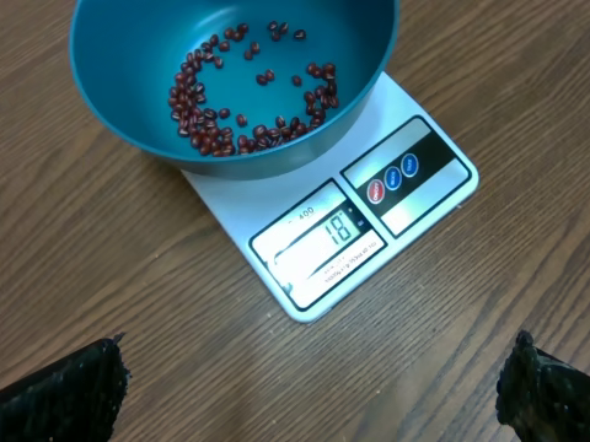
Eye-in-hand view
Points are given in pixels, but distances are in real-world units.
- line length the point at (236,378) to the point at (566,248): 22.4 cm
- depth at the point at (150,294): 26.8 cm
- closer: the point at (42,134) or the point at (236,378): the point at (236,378)
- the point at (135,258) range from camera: 27.7 cm
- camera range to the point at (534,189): 25.9 cm
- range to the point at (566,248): 24.5 cm
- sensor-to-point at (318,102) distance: 26.1 cm
